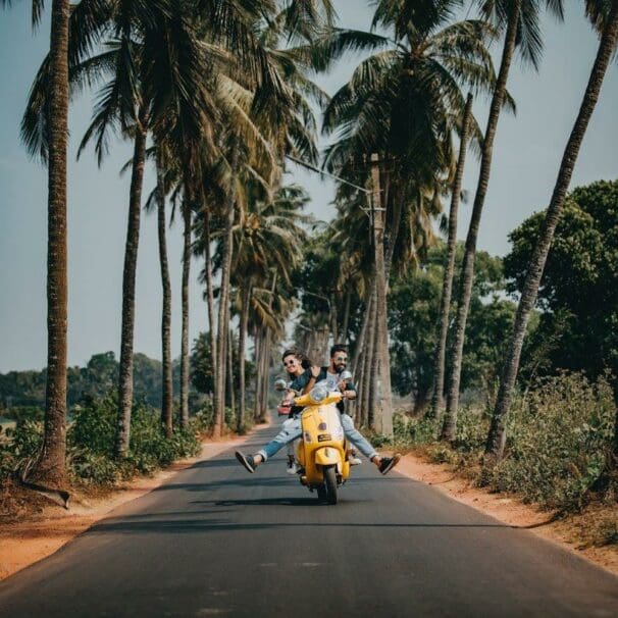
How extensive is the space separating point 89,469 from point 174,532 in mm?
5848

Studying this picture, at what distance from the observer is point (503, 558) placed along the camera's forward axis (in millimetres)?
7578

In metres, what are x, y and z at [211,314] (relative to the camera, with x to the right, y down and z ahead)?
(-3.96, 0.23, 39.34)

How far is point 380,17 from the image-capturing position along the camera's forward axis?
89.7 ft

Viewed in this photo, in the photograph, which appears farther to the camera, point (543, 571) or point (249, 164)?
point (249, 164)

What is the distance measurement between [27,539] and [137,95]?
8763 millimetres

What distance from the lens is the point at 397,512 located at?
10.8m

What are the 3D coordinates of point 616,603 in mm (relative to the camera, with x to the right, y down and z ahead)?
(1885, 1804, 5938)

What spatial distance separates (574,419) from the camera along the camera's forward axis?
14070 millimetres

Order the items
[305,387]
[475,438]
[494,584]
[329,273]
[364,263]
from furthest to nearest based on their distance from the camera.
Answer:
1. [329,273]
2. [364,263]
3. [475,438]
4. [305,387]
5. [494,584]

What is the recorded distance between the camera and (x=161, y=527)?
9.91 meters

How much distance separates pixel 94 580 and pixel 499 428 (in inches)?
392

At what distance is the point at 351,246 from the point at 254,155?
21.9m

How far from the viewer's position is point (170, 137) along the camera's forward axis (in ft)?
58.2

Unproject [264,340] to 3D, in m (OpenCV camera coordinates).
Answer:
(-3.47, 2.43, 75.69)

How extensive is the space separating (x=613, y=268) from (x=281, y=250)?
635 inches

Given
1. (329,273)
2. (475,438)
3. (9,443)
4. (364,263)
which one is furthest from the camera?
(329,273)

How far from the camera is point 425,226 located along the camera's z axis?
37969 millimetres

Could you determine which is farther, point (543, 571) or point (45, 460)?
point (45, 460)

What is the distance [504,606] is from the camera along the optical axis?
19.0ft

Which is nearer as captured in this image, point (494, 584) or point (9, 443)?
point (494, 584)

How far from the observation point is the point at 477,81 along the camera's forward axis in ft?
86.4

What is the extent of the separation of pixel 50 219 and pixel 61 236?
0.93 feet
